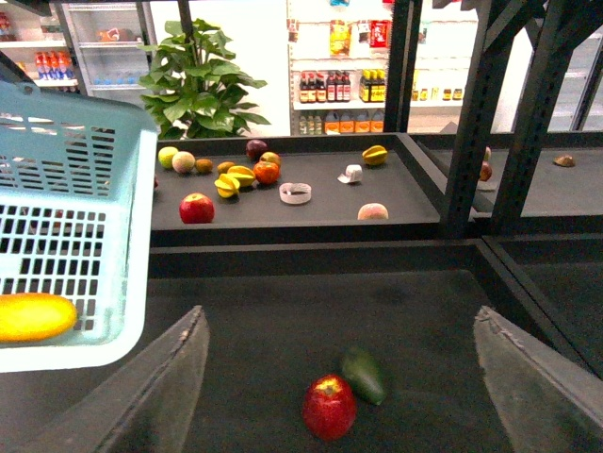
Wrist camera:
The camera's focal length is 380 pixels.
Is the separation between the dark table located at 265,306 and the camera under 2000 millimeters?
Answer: Yes
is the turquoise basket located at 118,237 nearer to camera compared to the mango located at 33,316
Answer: No
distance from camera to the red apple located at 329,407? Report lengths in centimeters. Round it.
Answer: It's about 49 centimeters away.
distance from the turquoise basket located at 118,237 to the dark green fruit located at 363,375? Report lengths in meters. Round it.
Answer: Roughly 0.42 meters.
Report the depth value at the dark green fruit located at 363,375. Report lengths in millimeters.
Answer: 562 millimeters, roughly.
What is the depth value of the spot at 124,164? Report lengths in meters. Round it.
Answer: About 0.48 meters from the camera.
